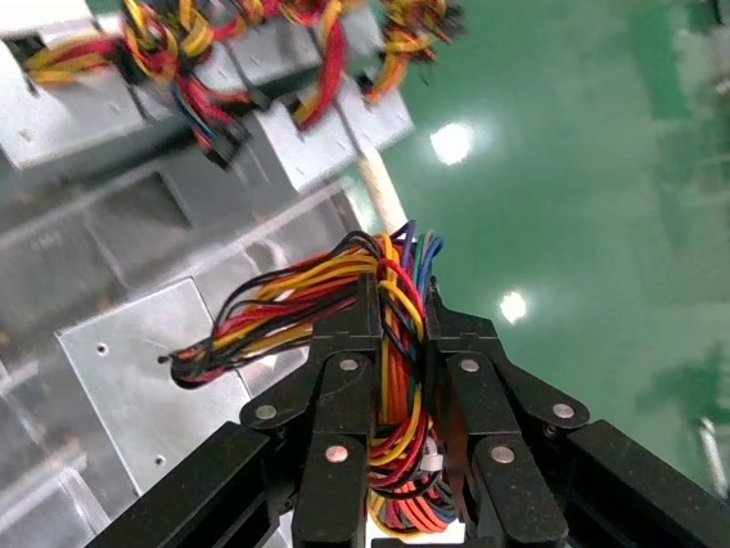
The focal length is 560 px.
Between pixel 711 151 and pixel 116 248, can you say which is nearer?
pixel 116 248

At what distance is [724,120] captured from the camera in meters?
4.018

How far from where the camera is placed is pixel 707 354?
340.3cm

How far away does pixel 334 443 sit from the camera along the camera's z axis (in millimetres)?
89

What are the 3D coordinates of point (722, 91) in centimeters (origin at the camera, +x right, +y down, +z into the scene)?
(256.8, -130.4, 404.5)

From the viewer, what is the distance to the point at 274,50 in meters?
0.413

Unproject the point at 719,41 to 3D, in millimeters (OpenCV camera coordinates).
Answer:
(2505, -1640, 3995)

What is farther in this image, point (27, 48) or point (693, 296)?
point (693, 296)

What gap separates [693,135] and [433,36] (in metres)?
3.868

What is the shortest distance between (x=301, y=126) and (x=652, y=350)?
3055 millimetres

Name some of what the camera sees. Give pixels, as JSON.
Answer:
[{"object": "box", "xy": [149, 372]}]

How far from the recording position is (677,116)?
3.519 meters

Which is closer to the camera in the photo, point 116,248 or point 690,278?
point 116,248

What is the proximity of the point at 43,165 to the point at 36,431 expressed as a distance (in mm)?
207

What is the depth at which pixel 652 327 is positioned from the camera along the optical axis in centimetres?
300.9

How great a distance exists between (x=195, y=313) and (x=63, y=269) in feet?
0.348

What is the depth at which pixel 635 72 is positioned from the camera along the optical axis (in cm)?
320.1

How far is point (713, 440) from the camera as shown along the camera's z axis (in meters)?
3.355
